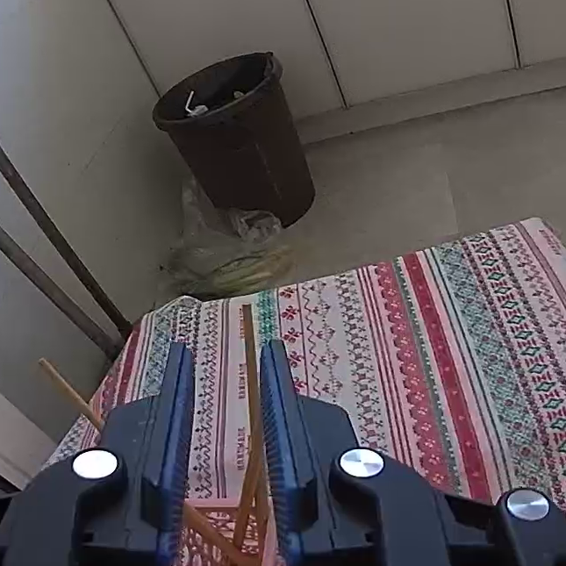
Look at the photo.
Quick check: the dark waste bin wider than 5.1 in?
yes

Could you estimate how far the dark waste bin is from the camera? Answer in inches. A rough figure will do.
38 in

